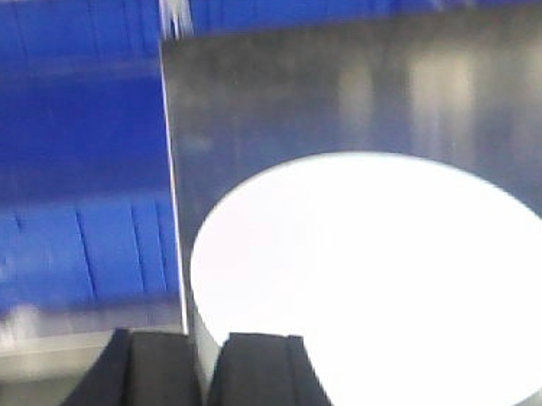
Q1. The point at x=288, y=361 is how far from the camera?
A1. 106 millimeters

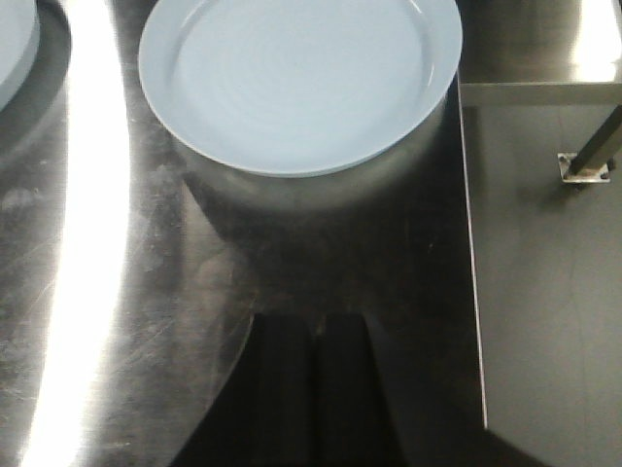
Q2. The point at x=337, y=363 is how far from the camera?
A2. 92 millimeters

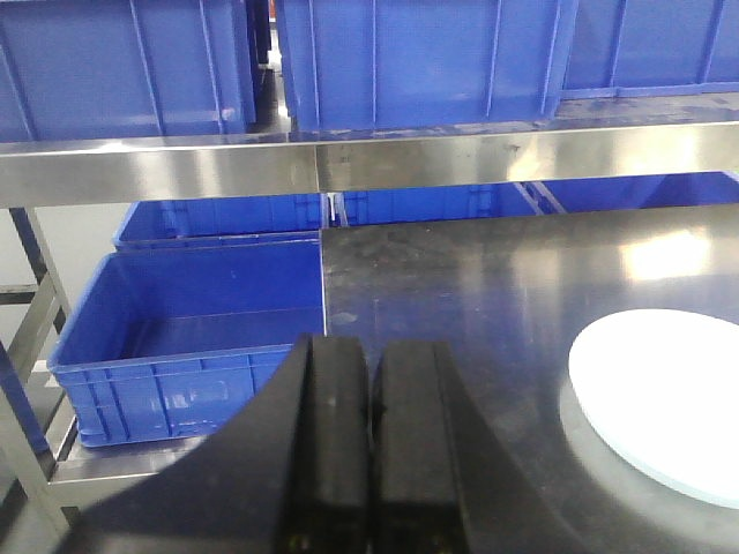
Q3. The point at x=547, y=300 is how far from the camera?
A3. 525 millimeters

